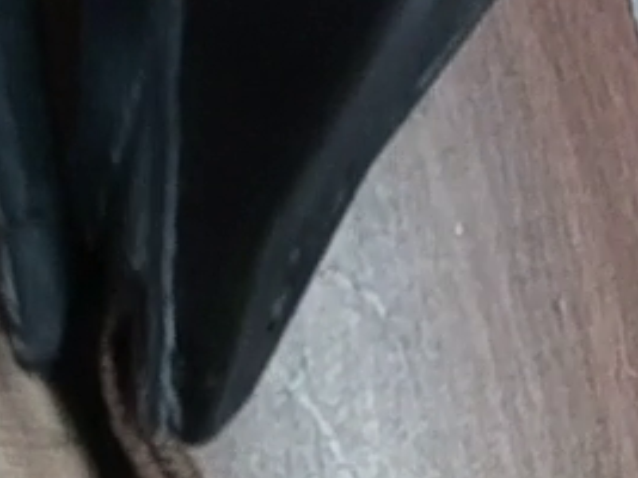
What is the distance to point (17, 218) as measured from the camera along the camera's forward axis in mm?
82

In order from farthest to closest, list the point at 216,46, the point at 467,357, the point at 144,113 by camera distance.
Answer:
the point at 467,357
the point at 144,113
the point at 216,46

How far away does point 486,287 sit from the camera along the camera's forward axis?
0.125 metres

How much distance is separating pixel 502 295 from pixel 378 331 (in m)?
0.023

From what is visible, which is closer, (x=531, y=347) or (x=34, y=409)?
(x=34, y=409)

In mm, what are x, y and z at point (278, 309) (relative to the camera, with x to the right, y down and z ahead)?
(-4, 7, 80)

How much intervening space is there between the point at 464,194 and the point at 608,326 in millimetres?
35

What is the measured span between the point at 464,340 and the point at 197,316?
6.0 centimetres

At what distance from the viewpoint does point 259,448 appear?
0.357ft

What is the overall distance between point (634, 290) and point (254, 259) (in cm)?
9.2

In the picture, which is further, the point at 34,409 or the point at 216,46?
the point at 34,409

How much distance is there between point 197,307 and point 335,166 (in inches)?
0.75

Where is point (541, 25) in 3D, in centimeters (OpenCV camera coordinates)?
(4.0, -3.9, 13.9)

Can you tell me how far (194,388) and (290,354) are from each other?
0.109ft

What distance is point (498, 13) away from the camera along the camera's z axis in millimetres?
136

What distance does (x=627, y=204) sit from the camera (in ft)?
0.453

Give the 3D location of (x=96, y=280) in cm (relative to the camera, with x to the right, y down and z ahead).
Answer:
(-2.9, 0.5, 10.2)

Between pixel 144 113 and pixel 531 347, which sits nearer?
pixel 144 113

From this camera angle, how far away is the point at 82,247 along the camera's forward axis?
3.93 inches

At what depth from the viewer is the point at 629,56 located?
0.145 metres

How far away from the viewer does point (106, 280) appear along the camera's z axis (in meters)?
0.101

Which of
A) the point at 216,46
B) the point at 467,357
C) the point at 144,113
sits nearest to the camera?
the point at 216,46

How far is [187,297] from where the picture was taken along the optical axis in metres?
0.072
